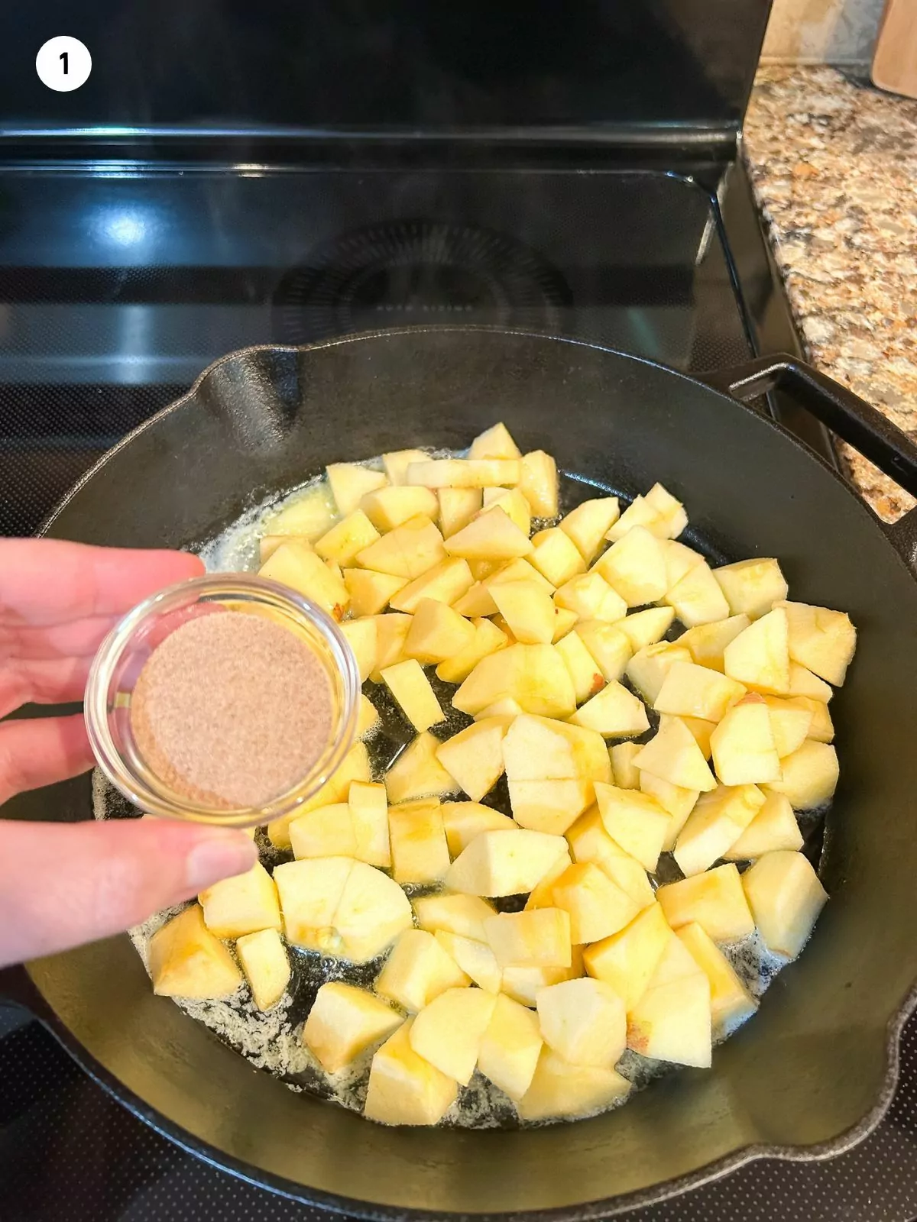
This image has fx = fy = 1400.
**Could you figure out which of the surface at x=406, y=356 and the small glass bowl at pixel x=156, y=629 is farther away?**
The surface at x=406, y=356.

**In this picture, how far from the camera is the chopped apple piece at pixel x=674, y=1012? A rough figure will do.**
31 cm.

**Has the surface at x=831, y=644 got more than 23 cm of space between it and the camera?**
Yes.

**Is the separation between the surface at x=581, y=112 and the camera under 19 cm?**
No.

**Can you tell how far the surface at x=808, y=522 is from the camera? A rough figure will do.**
37 cm.

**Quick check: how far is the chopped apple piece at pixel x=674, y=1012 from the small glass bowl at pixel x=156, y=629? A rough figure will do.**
15 cm.

